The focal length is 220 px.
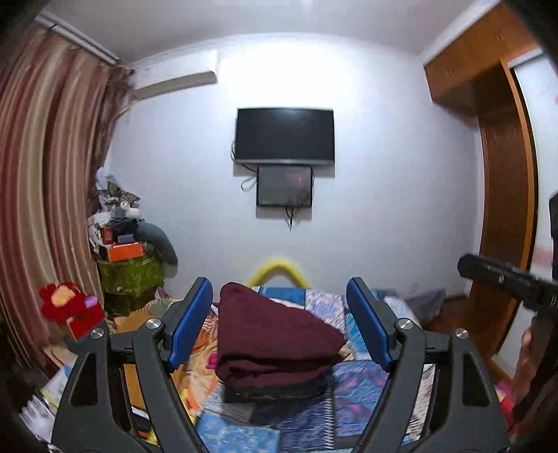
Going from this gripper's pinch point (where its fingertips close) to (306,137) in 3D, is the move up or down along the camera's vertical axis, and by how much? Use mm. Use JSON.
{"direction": "up", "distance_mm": 666}

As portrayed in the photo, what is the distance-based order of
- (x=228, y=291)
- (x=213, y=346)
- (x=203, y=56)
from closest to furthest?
(x=228, y=291)
(x=213, y=346)
(x=203, y=56)

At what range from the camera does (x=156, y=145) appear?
1532 mm

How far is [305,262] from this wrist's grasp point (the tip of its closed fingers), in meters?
1.544

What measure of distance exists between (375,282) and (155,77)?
263.6 cm

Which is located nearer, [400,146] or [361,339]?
[361,339]

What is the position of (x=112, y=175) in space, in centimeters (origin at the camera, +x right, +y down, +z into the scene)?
(-157.4, -47.0, 152.8)

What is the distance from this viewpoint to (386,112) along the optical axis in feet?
4.803

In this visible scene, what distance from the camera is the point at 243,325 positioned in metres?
0.425

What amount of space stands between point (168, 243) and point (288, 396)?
146.6 cm

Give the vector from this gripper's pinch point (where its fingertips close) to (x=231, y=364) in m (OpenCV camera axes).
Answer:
(-0.086, 0.215, 0.187)

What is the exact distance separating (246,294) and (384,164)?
151.1 centimetres

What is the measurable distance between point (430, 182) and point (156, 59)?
2827 mm

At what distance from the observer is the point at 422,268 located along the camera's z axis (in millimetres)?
1634

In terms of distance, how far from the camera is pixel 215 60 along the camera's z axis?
4.268ft

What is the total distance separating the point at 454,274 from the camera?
1.639m

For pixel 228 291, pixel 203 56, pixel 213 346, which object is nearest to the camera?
pixel 228 291

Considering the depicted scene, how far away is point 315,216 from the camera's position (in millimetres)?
1591

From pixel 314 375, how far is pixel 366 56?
88.51 inches

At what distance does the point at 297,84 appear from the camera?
145.4 cm

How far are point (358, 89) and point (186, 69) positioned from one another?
4.759ft

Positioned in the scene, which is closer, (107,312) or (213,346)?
(213,346)

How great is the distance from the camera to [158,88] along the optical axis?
140.0 centimetres

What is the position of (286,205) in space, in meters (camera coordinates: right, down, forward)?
(0.048, -0.140, 1.512)

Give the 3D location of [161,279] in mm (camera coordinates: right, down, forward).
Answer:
(-1011, 472, 1605)

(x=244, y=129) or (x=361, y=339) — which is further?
(x=244, y=129)

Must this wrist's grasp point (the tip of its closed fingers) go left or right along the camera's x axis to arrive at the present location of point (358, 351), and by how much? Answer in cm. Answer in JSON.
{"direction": "right", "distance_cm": 25.5}
